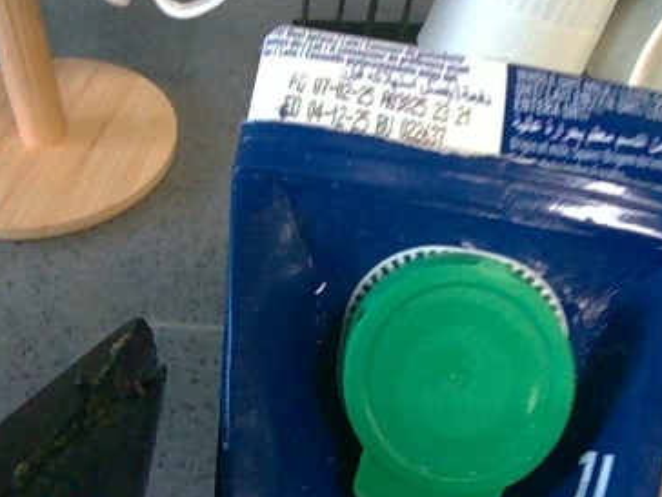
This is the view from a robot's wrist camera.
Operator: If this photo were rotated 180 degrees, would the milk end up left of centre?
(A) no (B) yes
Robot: (B)
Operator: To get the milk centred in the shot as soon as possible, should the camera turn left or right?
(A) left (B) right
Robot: (B)
